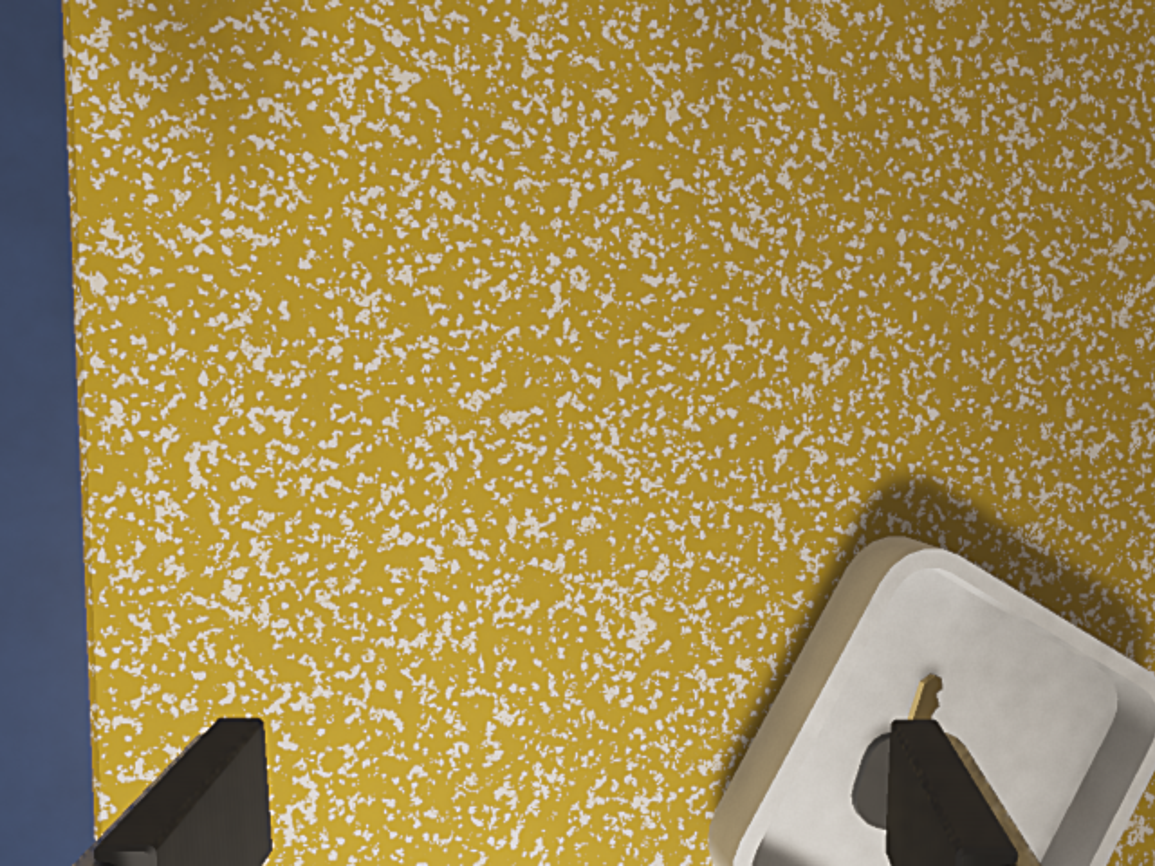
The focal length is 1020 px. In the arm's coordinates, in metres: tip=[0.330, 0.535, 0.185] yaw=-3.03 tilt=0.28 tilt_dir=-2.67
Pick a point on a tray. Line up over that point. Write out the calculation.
Tray: pixel (995, 697)
Going straight down, the gripper lands at: (481, 582)
Gap right in the picture ≈ 0.147 m
Gap up in the picture ≈ -0.042 m
Picture right, in the arm's axes = (cos(yaw), sin(yaw)) = (cos(-3.03), sin(-3.03)) = (-0.994, -0.111)
Picture up, in the arm's axes = (-sin(yaw), cos(yaw)) = (0.111, -0.994)
Move = gap right × picture right + gap up × picture up = 0.147 × (-0.994, -0.111) + (-0.042) × (0.111, -0.994) = (-0.151, 0.025) m
Goal = tip + move = (0.330, 0.535) + (-0.151, 0.025) = (0.179, 0.560) m
Length of the move = √((-0.151)² + 0.025²) = 0.153 m
Lined up to begin with (within 0.02 m)? 0.153 ≥ 0.02, so no
